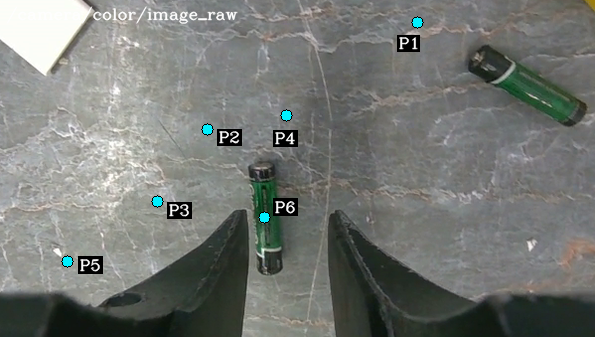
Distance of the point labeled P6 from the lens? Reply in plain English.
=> From the viewpoint of this photo, the point labeled P6 is 158 mm away.
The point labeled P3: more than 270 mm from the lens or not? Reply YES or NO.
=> NO.
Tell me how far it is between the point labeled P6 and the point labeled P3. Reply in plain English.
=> distance from the point labeled P6 to the point labeled P3 is roughly 42 mm
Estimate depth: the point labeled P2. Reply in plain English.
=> The range from the camera to the point labeled P2 is 156 mm.
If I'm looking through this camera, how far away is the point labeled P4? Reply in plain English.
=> In camera coordinates, the point labeled P4 has a depth of 154 mm.
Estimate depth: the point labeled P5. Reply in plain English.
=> The point labeled P5 is at a depth of 171 mm.
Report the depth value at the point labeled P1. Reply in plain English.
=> The point labeled P1 sits 145 mm from the camera.
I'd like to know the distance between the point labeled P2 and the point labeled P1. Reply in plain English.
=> A string stretched from the point labeled P2 to the point labeled P1 would measure 82 mm.
